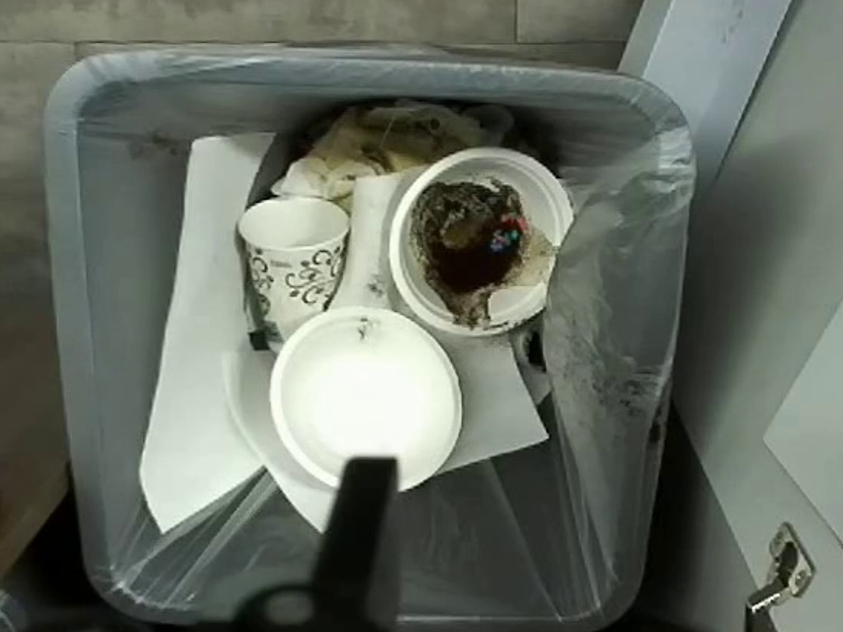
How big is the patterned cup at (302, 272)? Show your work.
Real span ≈ 10.0 cm
Edge pixels: (288, 197), (311, 316)
Span in the image = √((311 - 288)² + (316 - 197)²) = 121 px
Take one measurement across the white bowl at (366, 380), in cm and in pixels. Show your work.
Real span ≈ 15.5 cm
Edge pixels: (269, 395), (460, 400)
Span in the image = √((460 - 269)² + (400 - 395)²) = 191 px
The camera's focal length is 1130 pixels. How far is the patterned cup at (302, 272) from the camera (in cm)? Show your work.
Distance = focal length · real span / span in the image = 1130 · 10.0 / 121 = 93.4 cm
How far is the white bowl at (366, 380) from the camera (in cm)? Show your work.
Distance = focal length · real span / span in the image = 1130 · 15.5 / 191 = 91.7 cm
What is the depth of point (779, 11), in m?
0.928
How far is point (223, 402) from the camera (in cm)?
90.1
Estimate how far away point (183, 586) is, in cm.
81.6
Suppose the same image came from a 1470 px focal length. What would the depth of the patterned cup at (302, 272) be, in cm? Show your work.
Distance = focal length · real span / span in the image = 1470 · 10.0 / 121 = 121.5 cm
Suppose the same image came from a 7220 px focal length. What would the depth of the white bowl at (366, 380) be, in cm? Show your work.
Distance = focal length · real span / span in the image = 7220 · 15.5 / 191 = 585.9 cm
